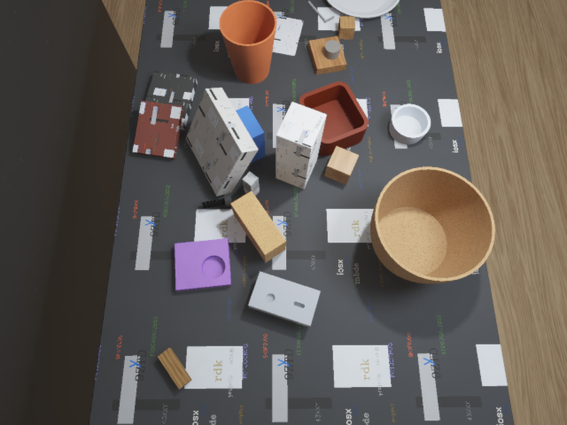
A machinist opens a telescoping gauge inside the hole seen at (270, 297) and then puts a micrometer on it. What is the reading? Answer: 1.3cm
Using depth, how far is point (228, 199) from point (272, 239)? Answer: 10.7cm
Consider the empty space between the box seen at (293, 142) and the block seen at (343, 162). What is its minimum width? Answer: 2.2cm
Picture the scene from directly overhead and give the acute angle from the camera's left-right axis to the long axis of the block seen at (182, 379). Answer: 51 degrees
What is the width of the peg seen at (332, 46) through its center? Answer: 2.8cm
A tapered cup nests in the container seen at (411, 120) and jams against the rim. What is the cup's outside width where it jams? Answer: 5.6cm
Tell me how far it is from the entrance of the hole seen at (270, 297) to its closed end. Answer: 0.5cm
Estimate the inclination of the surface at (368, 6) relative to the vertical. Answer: 89 degrees
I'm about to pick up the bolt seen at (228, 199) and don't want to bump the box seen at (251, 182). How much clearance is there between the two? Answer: 2.3cm
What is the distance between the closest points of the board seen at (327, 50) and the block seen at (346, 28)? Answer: 0.8cm
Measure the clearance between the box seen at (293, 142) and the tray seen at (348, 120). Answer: 1.2cm
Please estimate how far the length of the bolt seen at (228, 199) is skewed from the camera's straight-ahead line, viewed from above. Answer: 75 degrees
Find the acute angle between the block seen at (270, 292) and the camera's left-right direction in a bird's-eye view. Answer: 18 degrees
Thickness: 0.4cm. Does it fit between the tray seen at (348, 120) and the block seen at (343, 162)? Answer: yes
